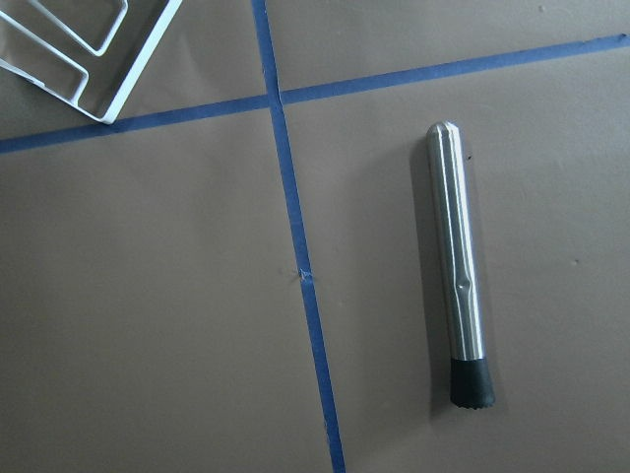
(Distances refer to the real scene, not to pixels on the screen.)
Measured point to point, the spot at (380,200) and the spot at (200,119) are 14.6 cm apart.
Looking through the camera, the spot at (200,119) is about 33.8 cm away.
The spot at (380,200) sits 34.4 cm from the camera.
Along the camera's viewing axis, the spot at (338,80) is 33.8 cm out.
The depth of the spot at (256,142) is 34.0 cm.
